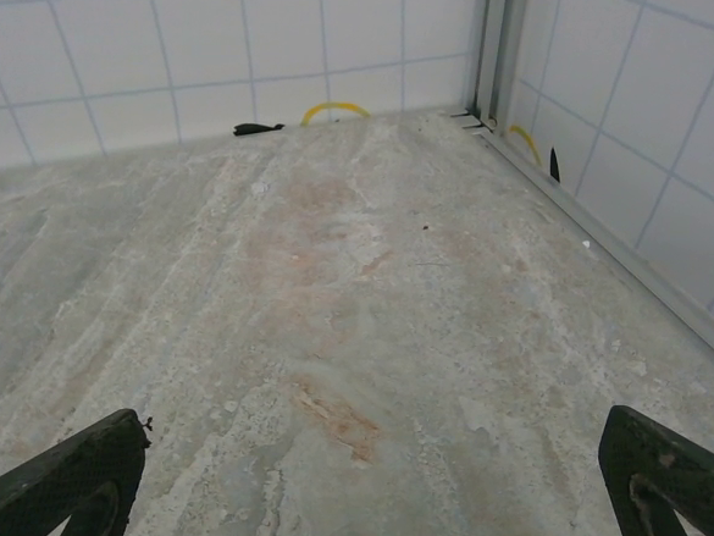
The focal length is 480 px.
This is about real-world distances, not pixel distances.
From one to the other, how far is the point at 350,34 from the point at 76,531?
450 millimetres

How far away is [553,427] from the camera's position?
20.7 centimetres

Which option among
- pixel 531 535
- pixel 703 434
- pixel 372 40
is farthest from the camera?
pixel 372 40

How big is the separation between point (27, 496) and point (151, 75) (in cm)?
43.1

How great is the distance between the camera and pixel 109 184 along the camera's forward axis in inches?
14.70

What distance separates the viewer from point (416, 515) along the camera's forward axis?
0.18 metres

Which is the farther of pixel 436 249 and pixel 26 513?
pixel 436 249

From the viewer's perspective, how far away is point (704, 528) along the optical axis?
0.07 metres

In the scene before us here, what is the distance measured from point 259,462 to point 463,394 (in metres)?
0.10

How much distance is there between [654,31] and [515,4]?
6.12 inches

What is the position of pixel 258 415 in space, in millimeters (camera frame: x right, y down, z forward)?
(-44, 66, 216)

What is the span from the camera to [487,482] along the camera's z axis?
19.0 centimetres

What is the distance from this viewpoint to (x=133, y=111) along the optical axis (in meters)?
0.44

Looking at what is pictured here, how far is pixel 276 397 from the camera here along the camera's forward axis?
22.3 centimetres

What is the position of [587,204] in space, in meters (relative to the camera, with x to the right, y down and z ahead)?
(0.204, -0.056, 0.417)

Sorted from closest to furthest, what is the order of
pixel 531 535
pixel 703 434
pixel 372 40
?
pixel 531 535 → pixel 703 434 → pixel 372 40

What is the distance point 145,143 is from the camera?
457mm

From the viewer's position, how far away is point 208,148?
1.367 feet

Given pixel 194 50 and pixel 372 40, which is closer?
pixel 194 50

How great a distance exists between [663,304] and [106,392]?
0.30 m

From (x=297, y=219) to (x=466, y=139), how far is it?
180mm

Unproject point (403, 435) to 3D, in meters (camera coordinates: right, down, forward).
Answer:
(0.020, 0.072, 0.207)
